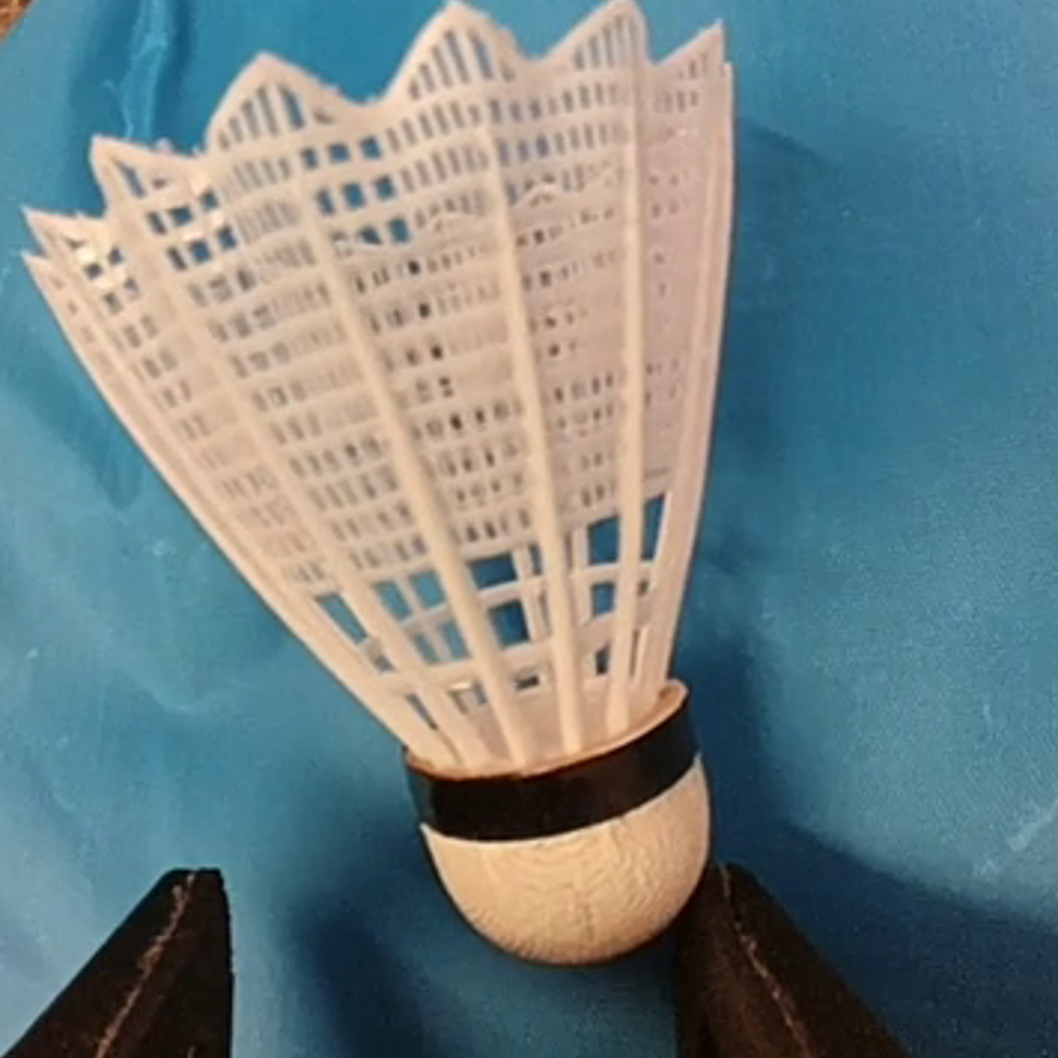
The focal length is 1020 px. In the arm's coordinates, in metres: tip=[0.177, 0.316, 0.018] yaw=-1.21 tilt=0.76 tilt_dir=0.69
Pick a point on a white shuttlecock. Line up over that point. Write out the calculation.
White shuttlecock: pixel (400, 332)
Spot straight below the gripper: (457, 916)
Offset right in the image ≈ 0.008 m (as if seen from straight overhead; perspective puts the point's pixel left of the landing spot)
Offset up in the image ≈ 0.048 m
Image right, in the arm's axes = (cos(yaw), sin(yaw)) = (cos(-1.21), sin(-1.21)) = (0.353, -0.936)
Image up, in the arm's axes = (-sin(yaw), cos(yaw)) = (0.936, 0.353)
Move = offset right · image right + offset up · image up = 0.008 · (0.353, -0.936) + 0.048 · (0.936, 0.353) = (0.048, 0.009) m
Target = tip + move = (0.177, 0.316) + (0.048, 0.009) = (0.225, 0.325) m
Distance to move = √(0.048² + 0.009²) = 0.049 m
Lined up already (within 0.02 m)? 0.049 ≥ 0.02, so no
